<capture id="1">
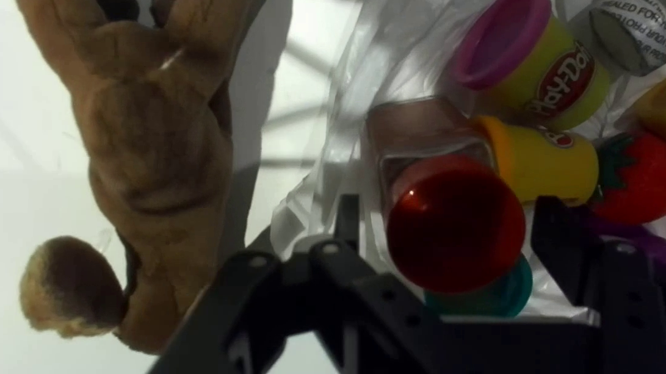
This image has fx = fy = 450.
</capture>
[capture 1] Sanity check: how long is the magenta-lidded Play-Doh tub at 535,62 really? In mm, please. 68
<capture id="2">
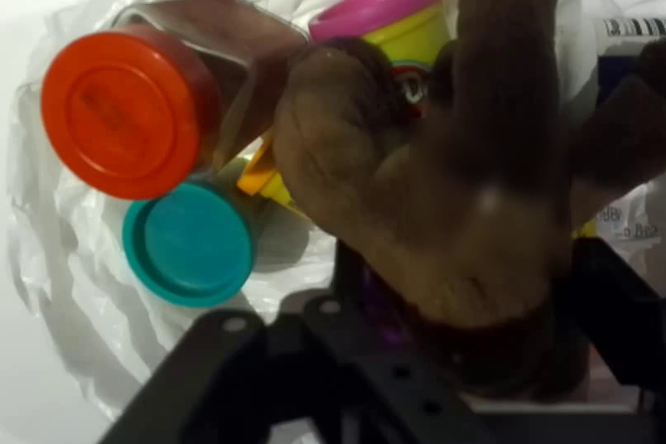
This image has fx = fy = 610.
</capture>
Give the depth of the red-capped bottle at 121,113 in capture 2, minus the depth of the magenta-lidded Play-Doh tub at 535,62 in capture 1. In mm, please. -31
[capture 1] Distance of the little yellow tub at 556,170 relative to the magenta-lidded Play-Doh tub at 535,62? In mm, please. 52
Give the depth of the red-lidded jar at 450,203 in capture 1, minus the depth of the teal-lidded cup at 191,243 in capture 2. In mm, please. -80
